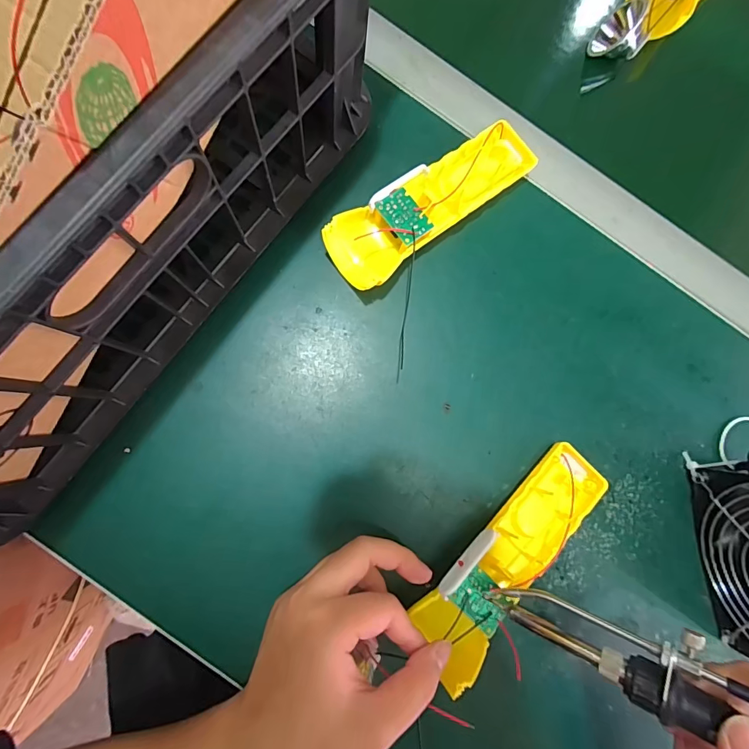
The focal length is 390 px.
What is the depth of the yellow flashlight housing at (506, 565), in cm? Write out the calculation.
Edge pixels: (607, 487), (441, 679)
Real size ≈ 16.3 cm
Size in pixels = sqrt((607 - 441)^2 + (679 - 487)^2) = 254 px
Distance = focal length * real size / size in pixels = 390 * 16.3 / 254 = 25.0 cm
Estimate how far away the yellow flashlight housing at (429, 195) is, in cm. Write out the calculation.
Edge pixels: (335, 268), (515, 131)
Real size ≈ 16.1 cm
Size in pixels = sqrt((515 - 335)^2 + (268 - 131)^2) = 226 px
Distance = focal length * real size / size in pixels = 390 * 16.1 / 226 = 27.8 cm
